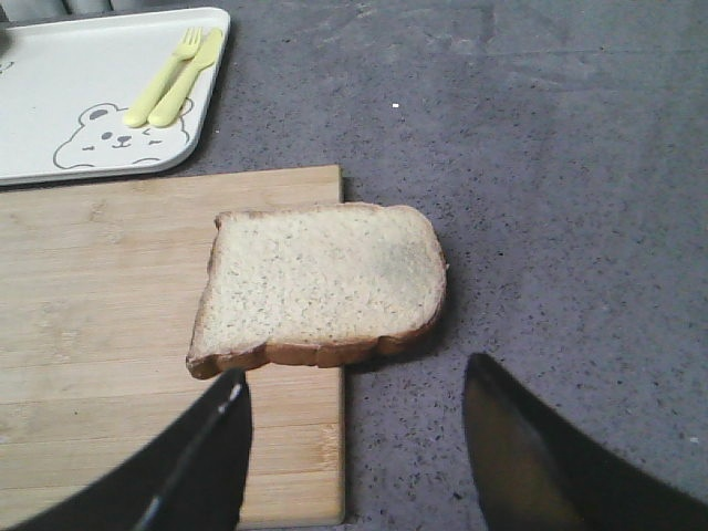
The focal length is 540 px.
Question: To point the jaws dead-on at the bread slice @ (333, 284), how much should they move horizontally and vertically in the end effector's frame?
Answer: 1.4 cm to the left; 5.1 cm down

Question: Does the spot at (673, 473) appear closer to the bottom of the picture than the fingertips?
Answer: yep

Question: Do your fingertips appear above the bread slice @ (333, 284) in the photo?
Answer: nope

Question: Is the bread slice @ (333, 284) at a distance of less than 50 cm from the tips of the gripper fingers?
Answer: yep

